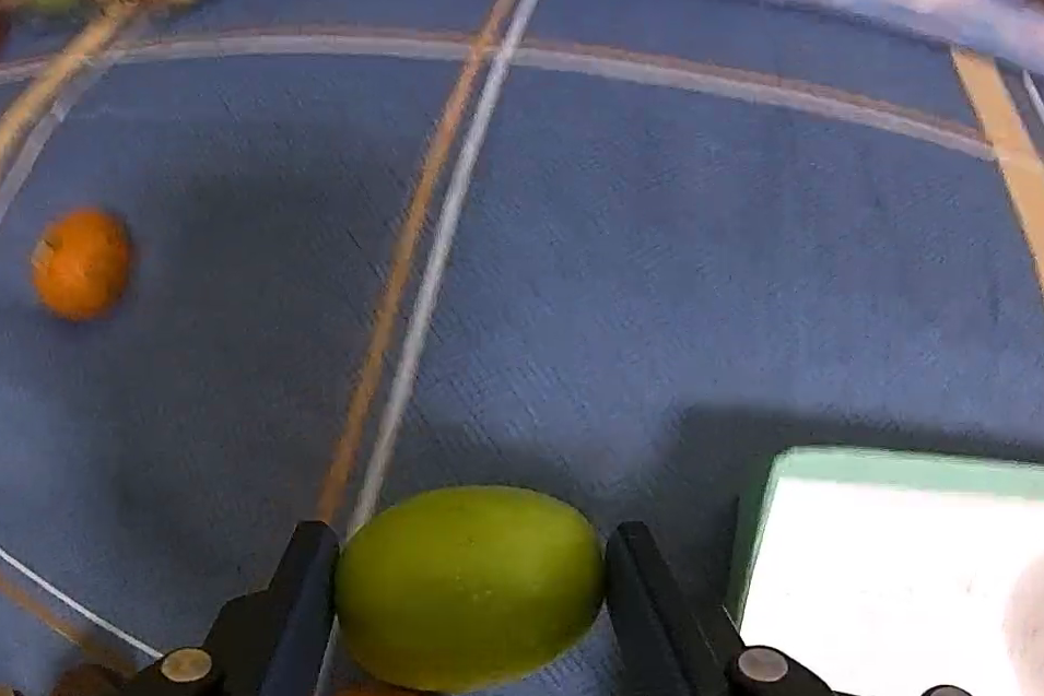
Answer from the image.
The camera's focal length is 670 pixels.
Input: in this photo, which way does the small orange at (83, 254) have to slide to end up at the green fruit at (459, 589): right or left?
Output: right
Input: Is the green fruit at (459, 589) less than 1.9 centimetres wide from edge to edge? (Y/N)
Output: N
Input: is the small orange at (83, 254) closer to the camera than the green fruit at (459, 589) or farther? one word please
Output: farther
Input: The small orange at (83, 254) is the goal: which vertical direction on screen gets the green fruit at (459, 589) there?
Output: up
